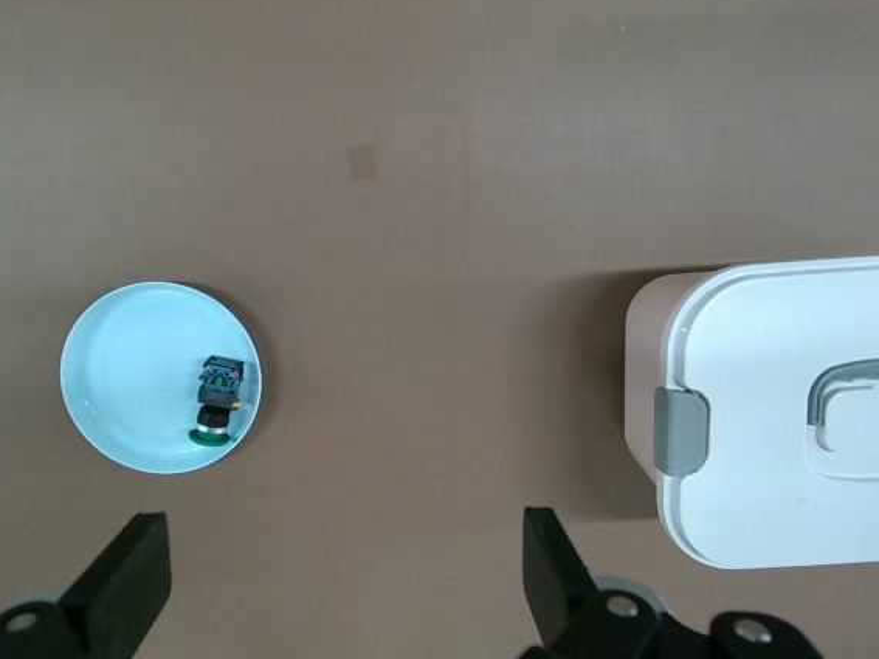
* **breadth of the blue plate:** 18.5 cm.
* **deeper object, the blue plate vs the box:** The blue plate.
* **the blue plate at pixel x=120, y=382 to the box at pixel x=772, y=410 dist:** 54.8 cm.
